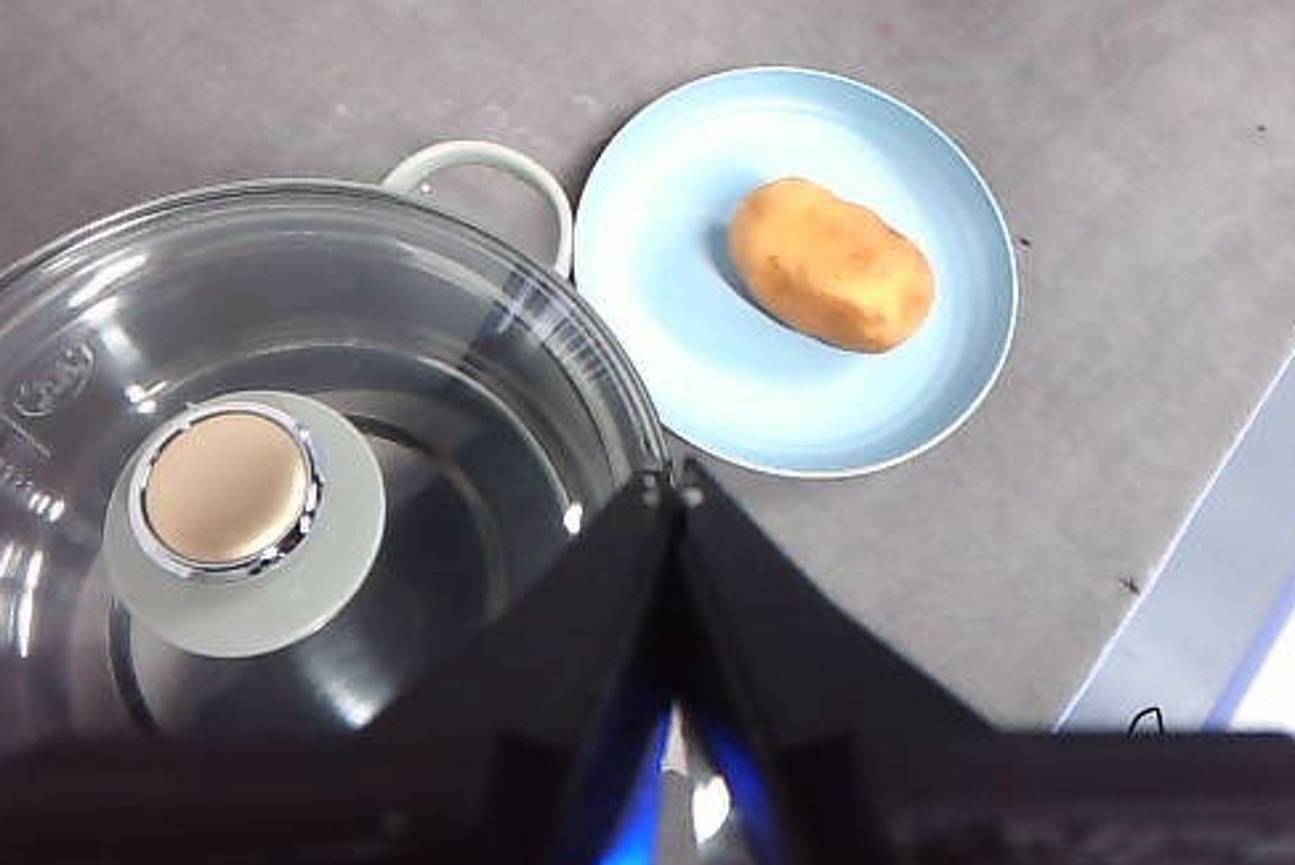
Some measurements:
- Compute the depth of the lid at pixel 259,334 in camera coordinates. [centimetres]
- The camera is separated from the lid at pixel 259,334 by 40.5 centimetres.
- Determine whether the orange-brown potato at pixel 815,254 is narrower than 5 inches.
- Yes.
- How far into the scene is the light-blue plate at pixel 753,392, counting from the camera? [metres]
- Looking through the camera, the light-blue plate at pixel 753,392 is about 0.526 metres away.
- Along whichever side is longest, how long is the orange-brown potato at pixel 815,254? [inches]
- The maximum extent of the orange-brown potato at pixel 815,254 is roughly 3.6 inches.
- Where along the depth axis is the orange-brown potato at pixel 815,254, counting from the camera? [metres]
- In camera coordinates, the orange-brown potato at pixel 815,254 has a depth of 0.503 metres.
